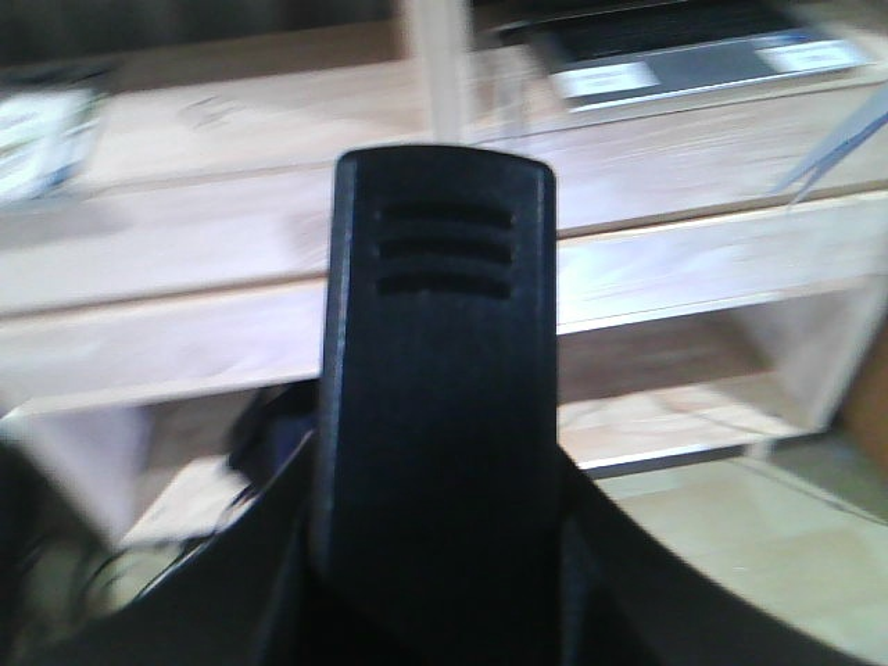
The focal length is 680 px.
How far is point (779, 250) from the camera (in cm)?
86.2
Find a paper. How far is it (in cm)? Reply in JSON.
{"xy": [633, 75], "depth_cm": 65.8}
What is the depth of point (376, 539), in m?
0.087
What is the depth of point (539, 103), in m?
0.654
